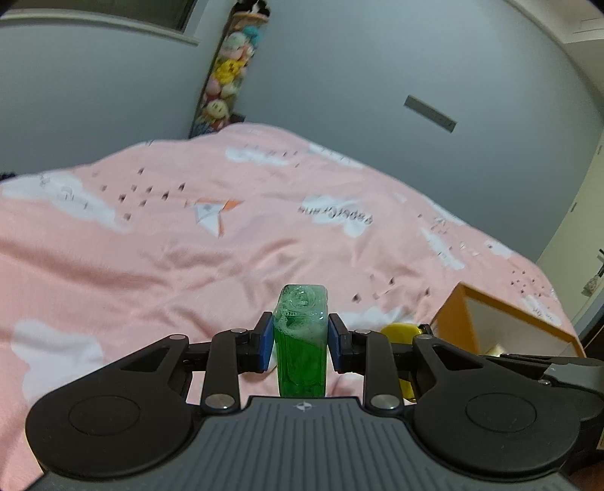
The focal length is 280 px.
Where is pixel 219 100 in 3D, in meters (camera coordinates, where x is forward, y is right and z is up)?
(1.798, -0.619, 1.126)

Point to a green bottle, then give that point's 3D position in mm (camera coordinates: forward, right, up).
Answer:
(301, 340), at (129, -1, -41)

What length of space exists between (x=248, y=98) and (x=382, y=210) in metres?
1.78

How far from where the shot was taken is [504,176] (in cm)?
181.2

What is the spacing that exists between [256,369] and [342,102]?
6.896 feet

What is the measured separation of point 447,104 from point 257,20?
151.3 cm

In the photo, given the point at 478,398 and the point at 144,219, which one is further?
the point at 144,219

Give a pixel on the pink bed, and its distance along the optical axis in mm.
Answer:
(158, 264), 316 mm

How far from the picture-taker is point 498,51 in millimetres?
1355

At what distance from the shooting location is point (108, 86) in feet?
3.10

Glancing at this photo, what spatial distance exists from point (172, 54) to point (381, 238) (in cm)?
162.6

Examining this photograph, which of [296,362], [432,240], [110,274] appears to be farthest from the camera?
[432,240]

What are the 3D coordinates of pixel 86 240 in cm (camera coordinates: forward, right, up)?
(22.6, -22.1, 1.3)

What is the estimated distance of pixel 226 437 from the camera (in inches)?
1.92

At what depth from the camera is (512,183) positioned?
1.82 metres

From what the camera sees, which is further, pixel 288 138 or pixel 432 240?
pixel 288 138

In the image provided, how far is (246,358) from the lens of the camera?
0.10m

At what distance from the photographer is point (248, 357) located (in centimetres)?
10.2

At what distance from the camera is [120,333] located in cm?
21.4
